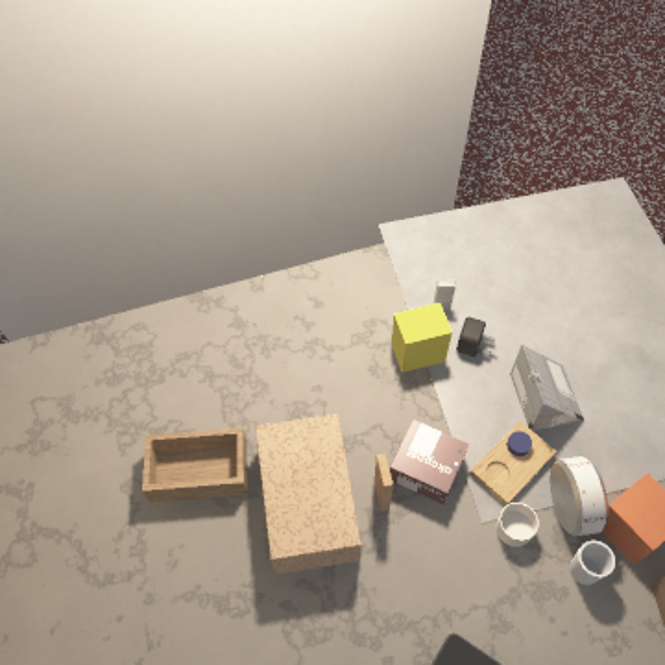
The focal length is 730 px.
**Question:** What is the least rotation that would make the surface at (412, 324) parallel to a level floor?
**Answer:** approx. 0°

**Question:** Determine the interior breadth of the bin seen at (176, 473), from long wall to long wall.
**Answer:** approx. 0.06 metres

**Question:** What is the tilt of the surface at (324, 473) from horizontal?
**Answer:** approx. 0°

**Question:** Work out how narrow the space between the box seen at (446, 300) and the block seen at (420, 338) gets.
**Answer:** approx. 0.03 metres

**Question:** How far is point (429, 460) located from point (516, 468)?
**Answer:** approx. 0.11 metres

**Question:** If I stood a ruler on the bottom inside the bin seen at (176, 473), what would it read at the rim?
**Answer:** approx. 0.03 metres

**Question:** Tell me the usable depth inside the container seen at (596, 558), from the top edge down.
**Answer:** approx. 0.04 metres

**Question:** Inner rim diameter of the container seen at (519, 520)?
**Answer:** approx. 0.04 metres

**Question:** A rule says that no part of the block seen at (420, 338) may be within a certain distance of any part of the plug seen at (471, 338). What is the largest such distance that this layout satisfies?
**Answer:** approx. 0.02 metres

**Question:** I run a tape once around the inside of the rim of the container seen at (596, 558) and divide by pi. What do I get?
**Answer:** approx. 0.03 metres

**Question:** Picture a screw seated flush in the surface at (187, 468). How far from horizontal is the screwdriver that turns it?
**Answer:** approx. 90°

